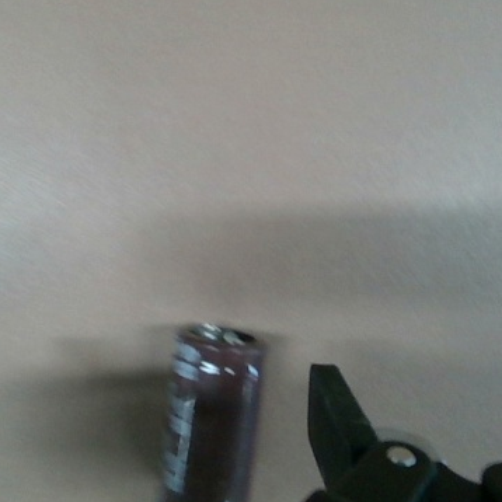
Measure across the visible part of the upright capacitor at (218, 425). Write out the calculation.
Real size ≈ 2.7 cm
Opposite edges: (168, 419), (256, 430)
Size in pixels = √((256 - 168)² + (430 - 419)²) = 89 px
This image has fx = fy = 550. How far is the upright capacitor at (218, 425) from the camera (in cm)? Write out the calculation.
Distance = focal length · real size / size in pixels = 550 · 2.7 / 89 = 16.7 cm
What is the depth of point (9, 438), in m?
0.188
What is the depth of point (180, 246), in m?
0.190
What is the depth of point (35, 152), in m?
0.194
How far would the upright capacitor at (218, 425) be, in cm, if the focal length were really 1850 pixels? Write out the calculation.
Distance = focal length · real size / size in pixels = 1850 · 2.7 / 89 = 56.1 cm
